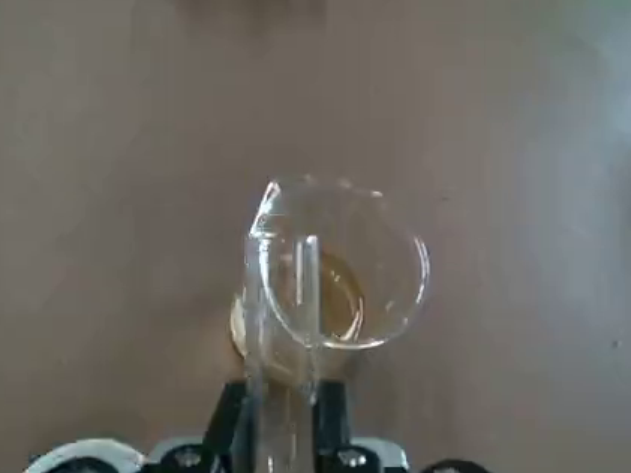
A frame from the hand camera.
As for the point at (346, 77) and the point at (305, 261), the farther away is the point at (346, 77).
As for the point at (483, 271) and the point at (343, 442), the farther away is the point at (483, 271).
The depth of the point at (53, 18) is 14 inches.
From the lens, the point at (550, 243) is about 16 inches away.
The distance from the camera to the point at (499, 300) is 15 inches.
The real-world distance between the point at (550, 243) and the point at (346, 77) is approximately 7 inches.
